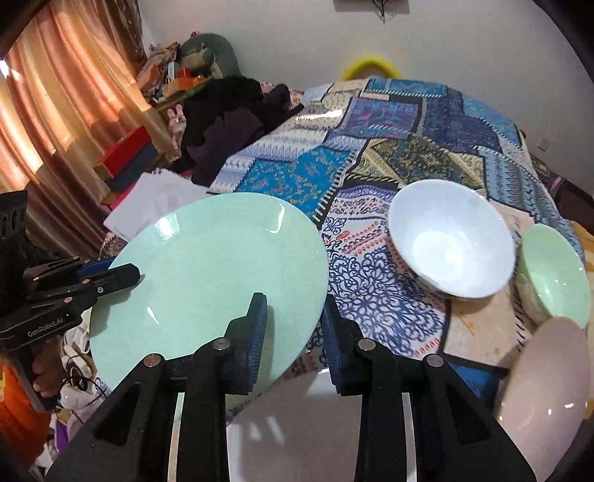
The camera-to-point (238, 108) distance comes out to 57.6 centimeters.
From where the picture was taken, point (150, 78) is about 106.0 centimeters away.
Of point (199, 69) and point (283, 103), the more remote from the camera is point (199, 69).
